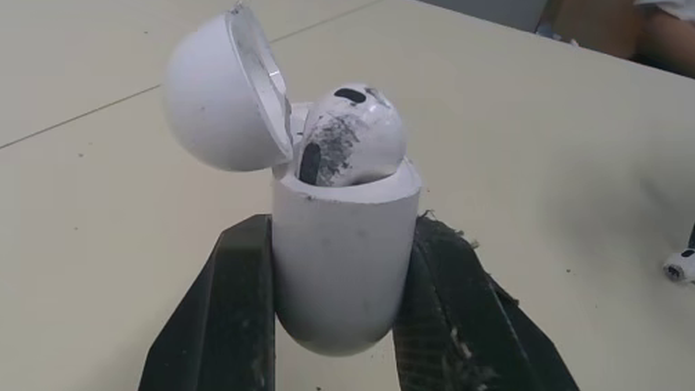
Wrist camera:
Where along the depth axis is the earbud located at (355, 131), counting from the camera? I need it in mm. 70 mm
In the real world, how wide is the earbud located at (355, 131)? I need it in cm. 1.4 cm
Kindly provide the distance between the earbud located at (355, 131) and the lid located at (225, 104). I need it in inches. 0.7 in
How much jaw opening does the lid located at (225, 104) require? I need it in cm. 1.6 cm
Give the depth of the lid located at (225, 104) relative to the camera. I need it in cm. 6.7 cm
